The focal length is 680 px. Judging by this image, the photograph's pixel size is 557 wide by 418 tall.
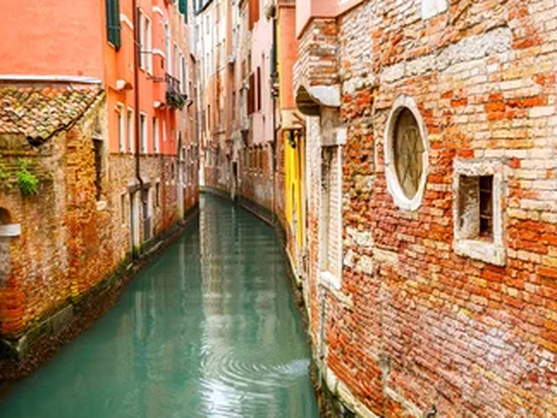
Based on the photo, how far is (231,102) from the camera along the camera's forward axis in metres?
38.1

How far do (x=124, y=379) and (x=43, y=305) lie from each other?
1.82 metres

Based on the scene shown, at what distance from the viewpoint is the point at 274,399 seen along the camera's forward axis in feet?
29.4

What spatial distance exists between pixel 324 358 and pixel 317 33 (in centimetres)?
384

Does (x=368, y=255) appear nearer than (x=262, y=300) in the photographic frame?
Yes

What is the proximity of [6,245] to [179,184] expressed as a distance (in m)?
16.3

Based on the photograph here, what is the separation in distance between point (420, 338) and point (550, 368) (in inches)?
65.1

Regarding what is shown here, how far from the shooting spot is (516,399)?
4.24 m

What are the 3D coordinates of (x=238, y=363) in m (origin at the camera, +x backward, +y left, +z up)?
(-10.36, 0.61, -2.36)

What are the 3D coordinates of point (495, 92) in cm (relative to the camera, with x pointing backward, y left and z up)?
(-434, -140, 75)

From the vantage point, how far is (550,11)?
380 cm

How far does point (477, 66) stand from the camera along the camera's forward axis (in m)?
4.55

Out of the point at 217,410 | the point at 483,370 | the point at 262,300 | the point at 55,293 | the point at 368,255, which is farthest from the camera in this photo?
the point at 262,300

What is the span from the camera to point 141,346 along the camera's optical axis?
446 inches

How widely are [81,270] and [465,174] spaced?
349 inches

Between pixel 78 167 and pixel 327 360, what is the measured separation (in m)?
6.23

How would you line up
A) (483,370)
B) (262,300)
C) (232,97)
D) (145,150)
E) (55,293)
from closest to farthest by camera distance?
(483,370)
(55,293)
(262,300)
(145,150)
(232,97)

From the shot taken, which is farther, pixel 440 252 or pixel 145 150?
pixel 145 150

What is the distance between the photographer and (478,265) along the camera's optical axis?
4.64m

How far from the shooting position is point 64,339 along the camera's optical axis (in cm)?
1105

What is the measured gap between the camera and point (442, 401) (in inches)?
202

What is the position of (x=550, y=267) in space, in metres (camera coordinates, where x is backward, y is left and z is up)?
(-3.89, -1.57, -0.34)

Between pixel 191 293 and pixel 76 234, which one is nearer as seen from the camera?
pixel 76 234
